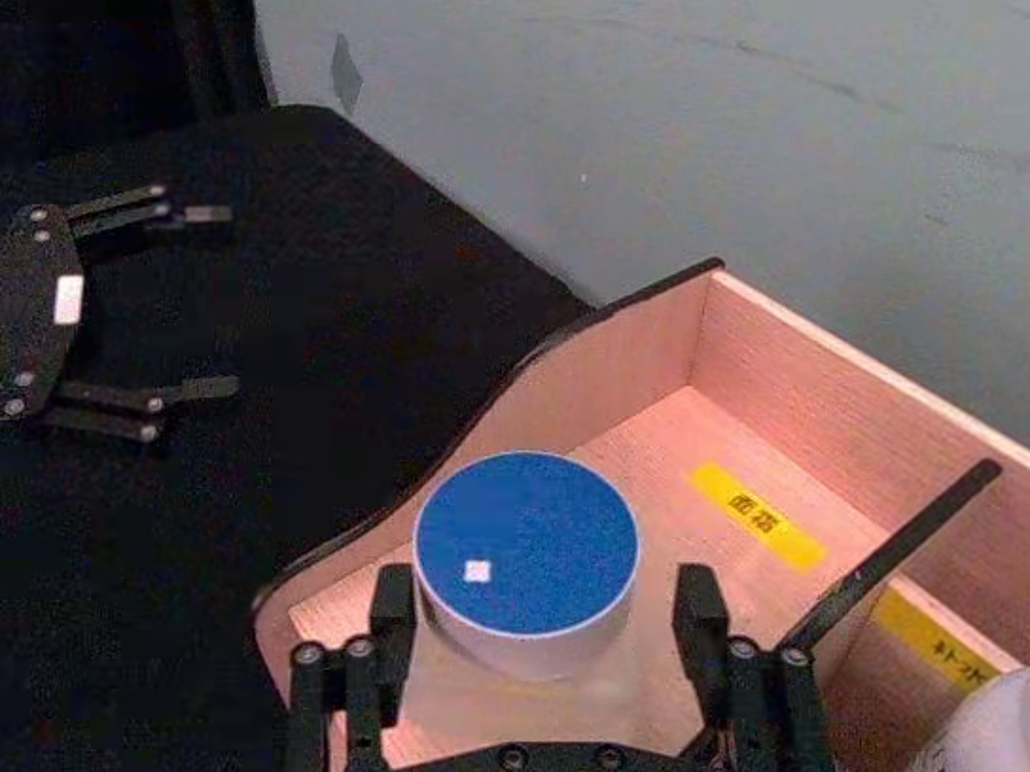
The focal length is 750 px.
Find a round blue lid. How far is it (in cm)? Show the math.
Pixel: (527, 561)
Edge pixels: (413, 544), (637, 544)
Size in pixels = 637 - 413 = 224 px
Physical size ≈ 4.6 cm
Depth = focal length × physical size / size in pixels = 750 × 4.6 / 224 = 15.4 cm
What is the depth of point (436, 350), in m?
0.45
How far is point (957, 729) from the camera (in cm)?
12.9
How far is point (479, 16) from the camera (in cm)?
47.4
